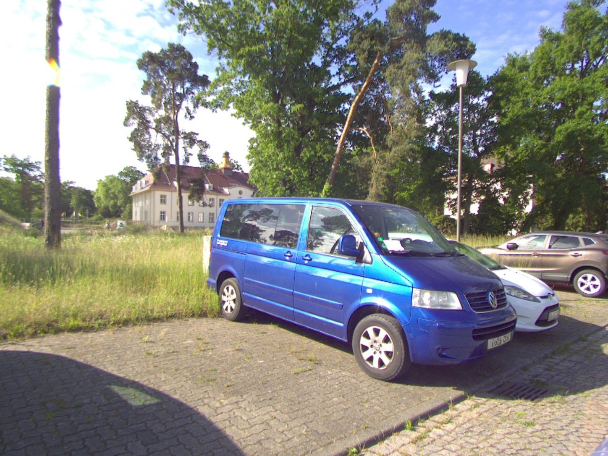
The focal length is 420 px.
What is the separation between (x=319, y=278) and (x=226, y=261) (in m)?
2.23

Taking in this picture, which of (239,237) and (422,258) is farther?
(239,237)

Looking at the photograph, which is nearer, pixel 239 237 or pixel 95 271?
pixel 239 237

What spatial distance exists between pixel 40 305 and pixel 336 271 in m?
4.33

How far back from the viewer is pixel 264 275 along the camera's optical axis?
5907 millimetres

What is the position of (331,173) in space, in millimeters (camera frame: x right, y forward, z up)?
(2327, 35197, 4413)

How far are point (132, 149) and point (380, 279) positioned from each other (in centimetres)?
4762

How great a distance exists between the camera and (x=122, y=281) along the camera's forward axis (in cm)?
797

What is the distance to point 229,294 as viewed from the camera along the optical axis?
674 cm

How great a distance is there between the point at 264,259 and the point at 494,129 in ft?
136

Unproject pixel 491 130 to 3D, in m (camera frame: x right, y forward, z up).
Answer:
(18.25, 41.65, 9.18)

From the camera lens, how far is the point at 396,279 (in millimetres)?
4351

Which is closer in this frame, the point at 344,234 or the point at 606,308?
the point at 344,234

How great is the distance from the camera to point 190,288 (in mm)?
7782

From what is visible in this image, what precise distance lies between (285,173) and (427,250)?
33912 mm

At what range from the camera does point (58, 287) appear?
258 inches

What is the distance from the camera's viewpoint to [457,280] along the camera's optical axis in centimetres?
424

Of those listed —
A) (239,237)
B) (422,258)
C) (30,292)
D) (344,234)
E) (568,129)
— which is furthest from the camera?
(568,129)

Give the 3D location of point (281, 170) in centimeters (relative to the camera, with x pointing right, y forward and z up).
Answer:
(-215, 3839, 509)

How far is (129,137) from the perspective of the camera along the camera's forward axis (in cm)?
4540

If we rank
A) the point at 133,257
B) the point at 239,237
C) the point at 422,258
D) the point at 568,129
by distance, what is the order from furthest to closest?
the point at 568,129 → the point at 133,257 → the point at 239,237 → the point at 422,258

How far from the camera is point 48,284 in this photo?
25.0 feet

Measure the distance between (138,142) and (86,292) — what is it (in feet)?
143
